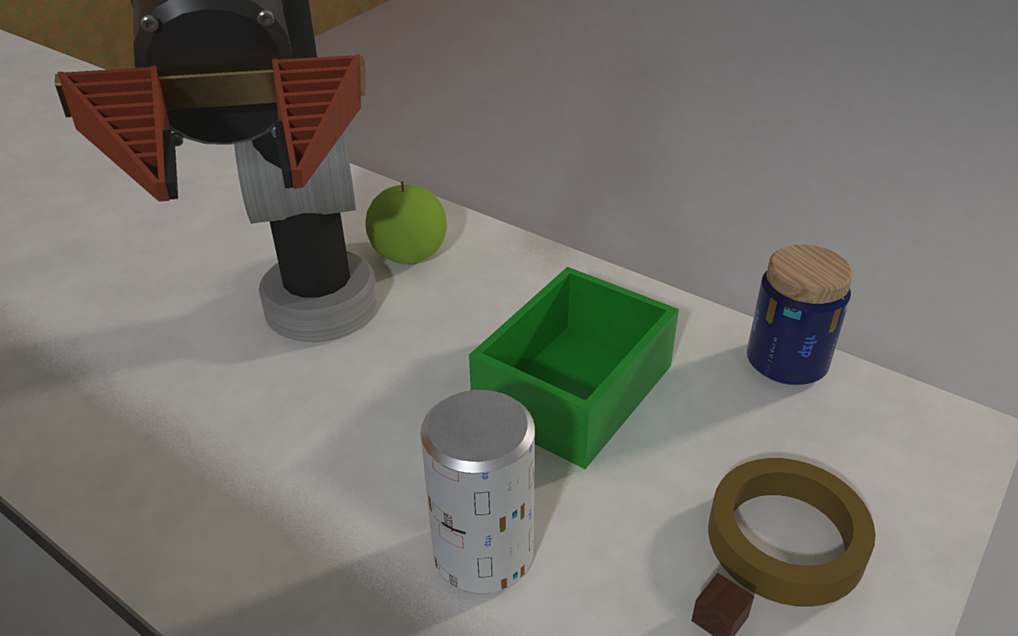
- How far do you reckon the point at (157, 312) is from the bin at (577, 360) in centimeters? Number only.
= 38.3
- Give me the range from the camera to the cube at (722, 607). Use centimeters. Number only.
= 50.9
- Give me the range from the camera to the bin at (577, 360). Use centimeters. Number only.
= 71.8
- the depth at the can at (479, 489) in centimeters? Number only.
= 48.1
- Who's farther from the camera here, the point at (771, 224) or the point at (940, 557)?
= point at (771, 224)
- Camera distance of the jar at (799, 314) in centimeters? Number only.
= 64.6
